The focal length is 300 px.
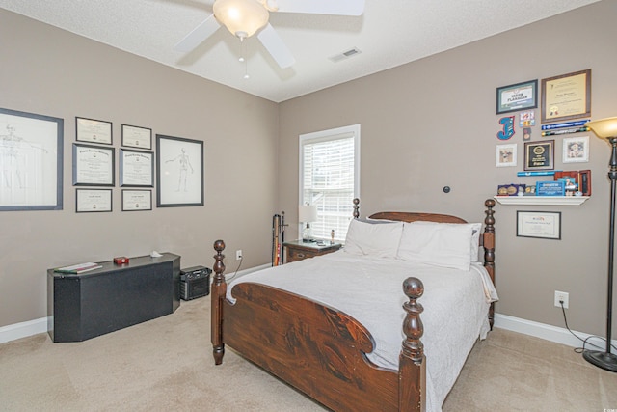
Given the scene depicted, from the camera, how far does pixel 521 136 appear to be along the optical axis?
272 centimetres

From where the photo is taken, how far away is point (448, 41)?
9.71 ft

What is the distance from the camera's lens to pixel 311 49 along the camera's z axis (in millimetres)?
3131

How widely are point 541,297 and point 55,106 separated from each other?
188 inches

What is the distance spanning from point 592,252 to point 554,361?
934 mm

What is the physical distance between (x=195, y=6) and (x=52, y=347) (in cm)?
303

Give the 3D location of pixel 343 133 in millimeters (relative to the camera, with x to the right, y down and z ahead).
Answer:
(474, -973, 4004)

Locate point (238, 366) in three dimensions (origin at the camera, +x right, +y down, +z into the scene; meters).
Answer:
(-0.52, 1.18, 2.20)

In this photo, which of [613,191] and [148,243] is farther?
[148,243]

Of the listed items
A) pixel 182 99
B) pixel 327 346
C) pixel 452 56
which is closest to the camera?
pixel 327 346

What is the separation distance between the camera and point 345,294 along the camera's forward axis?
182 centimetres

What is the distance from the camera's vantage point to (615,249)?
2.33 m

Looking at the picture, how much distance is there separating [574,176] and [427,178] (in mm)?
1207

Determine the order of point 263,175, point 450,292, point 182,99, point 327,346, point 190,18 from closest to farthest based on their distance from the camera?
point 327,346, point 450,292, point 190,18, point 182,99, point 263,175

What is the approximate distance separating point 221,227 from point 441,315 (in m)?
3.21

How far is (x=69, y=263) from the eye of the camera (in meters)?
2.89

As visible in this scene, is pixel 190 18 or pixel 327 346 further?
pixel 190 18

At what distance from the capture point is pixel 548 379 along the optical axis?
2.02 m

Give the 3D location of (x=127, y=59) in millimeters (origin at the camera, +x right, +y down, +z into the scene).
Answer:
(-1964, -1592, 3232)

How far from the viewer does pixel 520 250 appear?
2746 millimetres

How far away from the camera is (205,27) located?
1.88m

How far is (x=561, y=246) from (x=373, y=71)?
8.75 feet

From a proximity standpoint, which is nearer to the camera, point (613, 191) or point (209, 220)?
point (613, 191)
